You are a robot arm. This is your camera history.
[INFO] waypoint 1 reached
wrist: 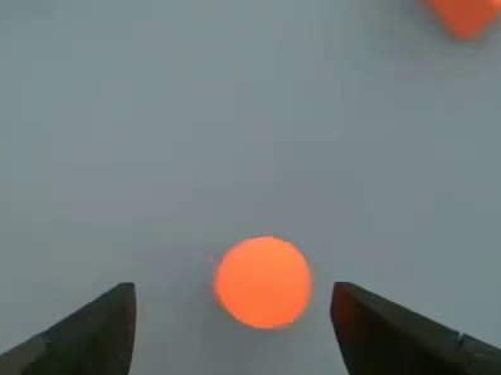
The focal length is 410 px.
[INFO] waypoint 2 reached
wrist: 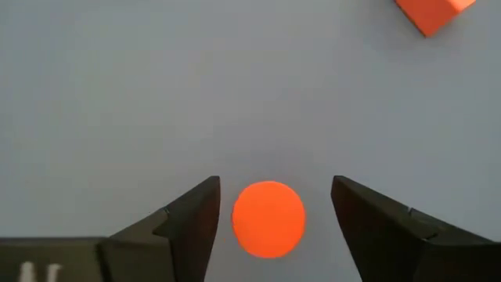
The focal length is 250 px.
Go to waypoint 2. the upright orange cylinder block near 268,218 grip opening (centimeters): 3
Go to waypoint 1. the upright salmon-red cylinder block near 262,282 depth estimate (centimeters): 13
